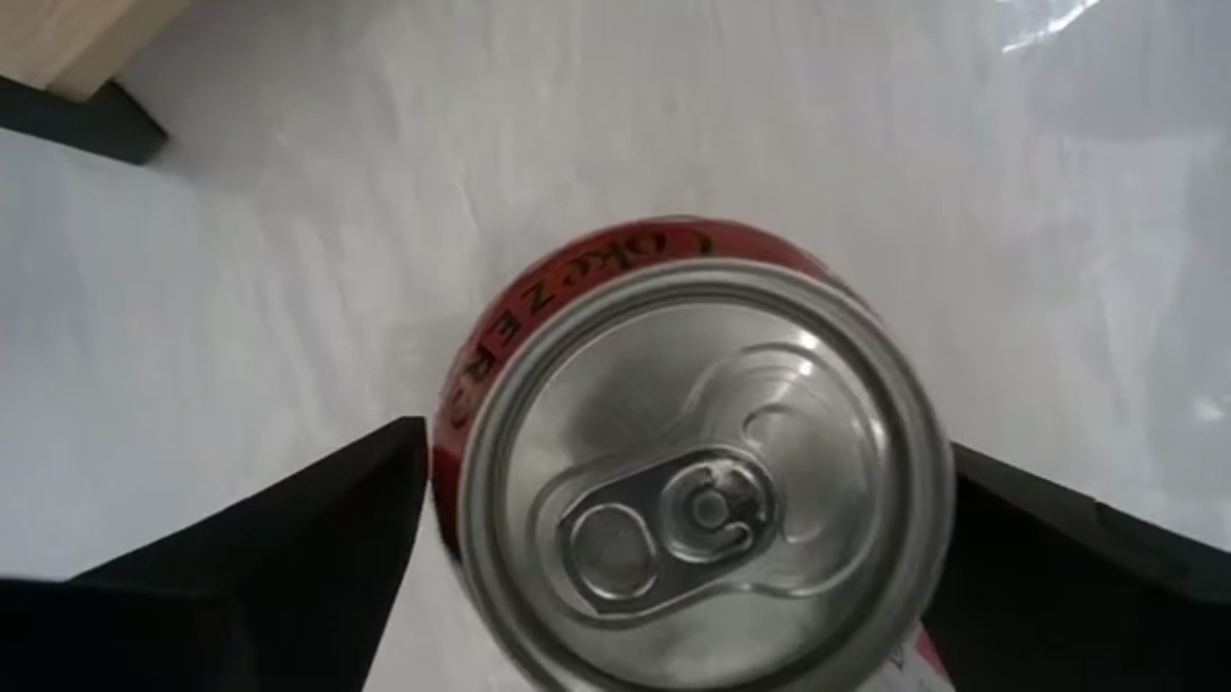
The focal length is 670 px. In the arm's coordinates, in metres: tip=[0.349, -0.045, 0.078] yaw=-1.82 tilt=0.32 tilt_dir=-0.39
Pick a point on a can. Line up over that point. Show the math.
Can: pixel (707, 497)
Going straight down, the gripper lands at: (639, 443)
Offset right in the picture ≈ 0.003 m
Offset up in the picture ≈ 0.001 m
Picture right, in the arm's axes = (cos(yaw), sin(yaw)) = (cos(-1.82), sin(-1.82)) = (-0.247, -0.969)
Picture up, in the arm's axes = (-sin(yaw), cos(yaw)) = (0.969, -0.247)
Move = offset right × picture right + offset up × picture up = 0.003 × (-0.247, -0.969) + 0.001 × (0.969, -0.247) = (0.000, -0.003) m
Goal = tip + move = (0.349, -0.045) + (0.000, -0.003) = (0.349, -0.048) m
Distance to move = √(0.000² + (-0.003)²) = 0.003 m
Lined up before the move (within 0.02 m)? 0.003 < 0.02, so yes
